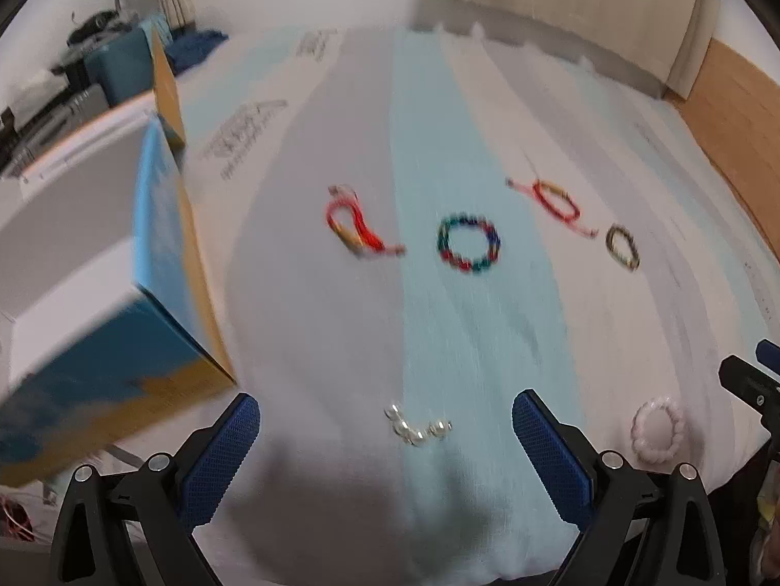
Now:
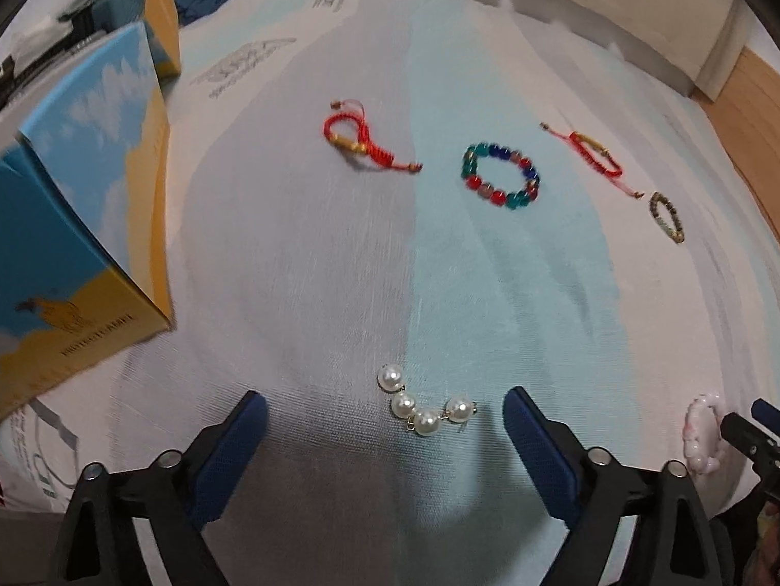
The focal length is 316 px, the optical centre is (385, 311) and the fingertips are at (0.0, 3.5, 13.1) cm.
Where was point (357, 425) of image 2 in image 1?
[373, 443]
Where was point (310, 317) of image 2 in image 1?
[336, 372]
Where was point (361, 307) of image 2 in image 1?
[370, 363]
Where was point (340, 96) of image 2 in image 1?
[335, 182]
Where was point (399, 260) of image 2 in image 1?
[393, 327]
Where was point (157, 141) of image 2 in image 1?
[189, 227]
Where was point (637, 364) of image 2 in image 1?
[584, 383]
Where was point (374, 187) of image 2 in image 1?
[371, 269]
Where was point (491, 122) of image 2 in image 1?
[462, 188]
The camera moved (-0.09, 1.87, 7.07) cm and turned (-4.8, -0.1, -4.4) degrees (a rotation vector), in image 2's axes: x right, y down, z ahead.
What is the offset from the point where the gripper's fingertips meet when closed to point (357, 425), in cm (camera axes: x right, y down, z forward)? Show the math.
In image 1: (373, 443)
Lens distortion: too large to triangulate
Depth ≈ 12.5 cm
Right of the camera ≈ -1.1 cm
Down from the camera ≈ 4.8 cm
Offset = (right, down, depth) - fingertips = (-1.1, 4.8, 12.5) - (0.0, 3.5, 13.1) = (-1.1, 1.3, -0.6) cm
Is that point where the fingertips would close? maybe
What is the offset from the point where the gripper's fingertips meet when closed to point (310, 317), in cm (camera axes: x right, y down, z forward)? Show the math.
In image 1: (336, 372)
Lens distortion: small
With the camera's turn undone = (336, 372) rotated by (4.8, 0.1, 4.4) degrees = (334, 341)
Shift in x = 334 - 310 = 24 px
Pixels from centre = 334 - 385 = -51 px
Depth = (focal length × move right - pixels from centre × move ahead) / shift = (316 × (-0.09) - (-51) × 7.07) / 24 = (-28.44 - (-360.57)) / 24 = 332.13 / 24 = 13.8 cm
Right of the camera = (x - centre x) × depth / focal length = (310 - 385) × 13.8 / 316 = -3.3 cm
Down from the camera = (y - centre y) × depth / focal length = (317 - 311) × 13.8 / 316 = 0.3 cm
Offset = (right, down, depth) - fingertips = (-3.3, 0.3, 13.8) - (0.0, 3.5, 13.1) = (-3.3, -3.2, 0.7) cm
Is that point where the fingertips would close? no
